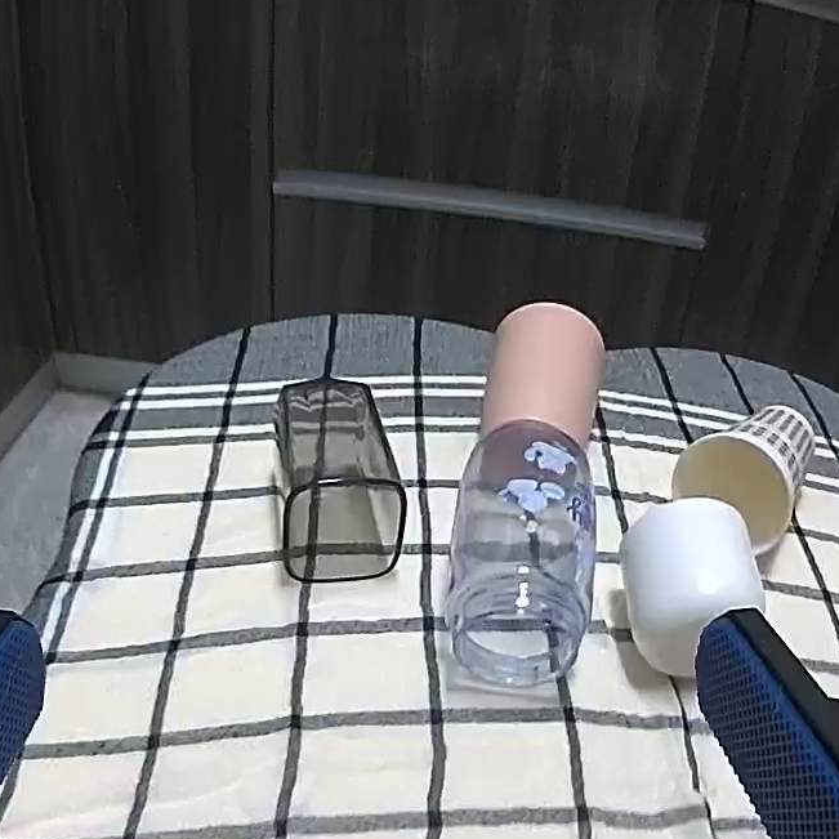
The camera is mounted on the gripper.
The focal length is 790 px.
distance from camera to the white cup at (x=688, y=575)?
32.3 cm.
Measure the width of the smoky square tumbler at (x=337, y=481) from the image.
5.5 cm.
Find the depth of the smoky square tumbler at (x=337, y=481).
35.3 cm.
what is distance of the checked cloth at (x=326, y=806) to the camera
28.5 cm.
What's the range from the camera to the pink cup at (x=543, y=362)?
44.9 cm.
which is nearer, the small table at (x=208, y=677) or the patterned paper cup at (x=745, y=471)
The small table.
